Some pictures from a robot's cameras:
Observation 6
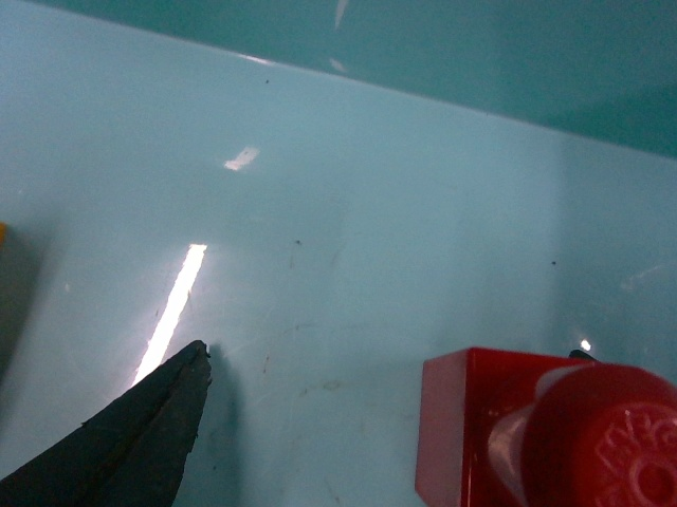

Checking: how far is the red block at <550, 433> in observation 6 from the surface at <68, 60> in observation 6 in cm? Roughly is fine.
16 cm
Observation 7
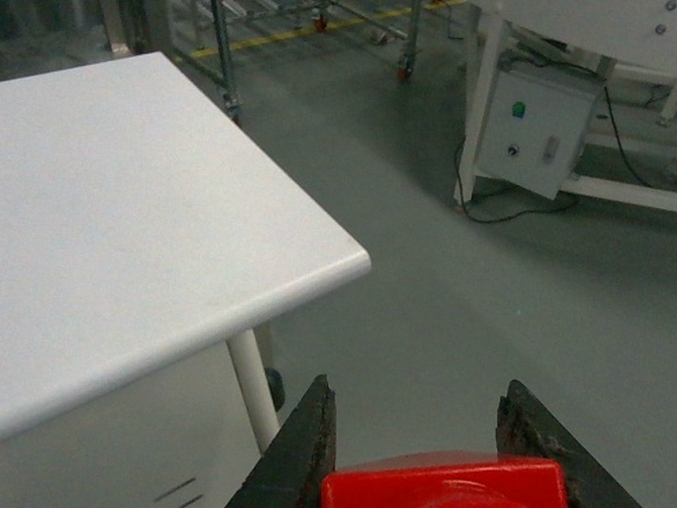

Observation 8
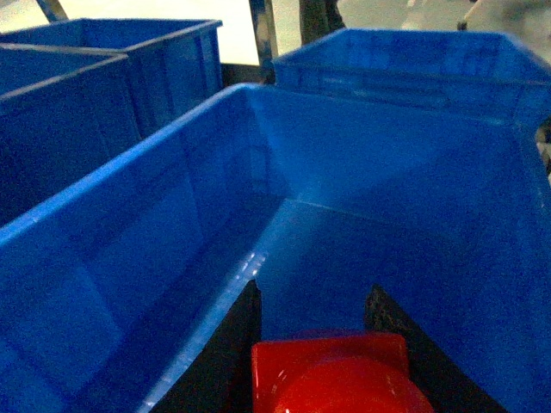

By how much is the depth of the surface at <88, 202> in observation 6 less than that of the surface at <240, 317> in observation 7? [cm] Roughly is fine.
28 cm
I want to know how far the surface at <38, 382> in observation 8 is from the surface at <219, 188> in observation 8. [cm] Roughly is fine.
26 cm
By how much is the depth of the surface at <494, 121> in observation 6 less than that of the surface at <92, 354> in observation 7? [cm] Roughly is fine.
24 cm
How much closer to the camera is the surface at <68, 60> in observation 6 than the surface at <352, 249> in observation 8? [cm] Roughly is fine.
29 cm
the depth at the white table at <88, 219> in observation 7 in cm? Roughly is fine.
48 cm
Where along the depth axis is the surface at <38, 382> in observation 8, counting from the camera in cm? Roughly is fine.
25 cm
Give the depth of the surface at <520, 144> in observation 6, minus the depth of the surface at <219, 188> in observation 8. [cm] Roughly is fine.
-30 cm
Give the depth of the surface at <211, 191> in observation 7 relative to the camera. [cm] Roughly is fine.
51 cm
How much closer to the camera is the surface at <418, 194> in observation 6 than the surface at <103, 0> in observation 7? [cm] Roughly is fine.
119 cm
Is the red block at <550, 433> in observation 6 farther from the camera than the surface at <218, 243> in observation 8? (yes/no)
No
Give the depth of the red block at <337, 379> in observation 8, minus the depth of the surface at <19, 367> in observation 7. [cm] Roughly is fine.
-30 cm
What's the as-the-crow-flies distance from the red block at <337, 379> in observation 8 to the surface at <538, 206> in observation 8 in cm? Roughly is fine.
24 cm
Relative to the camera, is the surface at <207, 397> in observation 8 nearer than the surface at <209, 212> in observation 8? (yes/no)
Yes
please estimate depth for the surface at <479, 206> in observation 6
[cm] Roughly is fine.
12 cm
